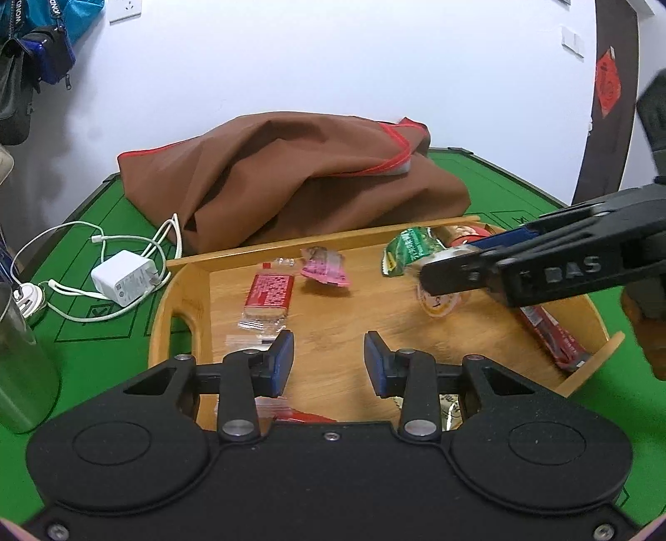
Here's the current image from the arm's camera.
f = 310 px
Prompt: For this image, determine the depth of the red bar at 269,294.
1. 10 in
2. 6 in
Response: 1

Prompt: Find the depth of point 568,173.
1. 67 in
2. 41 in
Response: 2

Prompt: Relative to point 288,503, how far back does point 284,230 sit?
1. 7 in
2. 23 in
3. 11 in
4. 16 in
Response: 3

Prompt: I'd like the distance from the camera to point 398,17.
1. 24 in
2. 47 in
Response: 1

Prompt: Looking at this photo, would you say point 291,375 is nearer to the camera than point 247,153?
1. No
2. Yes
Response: 2

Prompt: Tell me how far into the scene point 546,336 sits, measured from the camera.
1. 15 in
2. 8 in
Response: 2

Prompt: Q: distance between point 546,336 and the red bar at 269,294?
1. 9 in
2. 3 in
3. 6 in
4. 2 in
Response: 1

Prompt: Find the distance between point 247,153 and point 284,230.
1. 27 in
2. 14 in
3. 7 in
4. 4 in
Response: 4

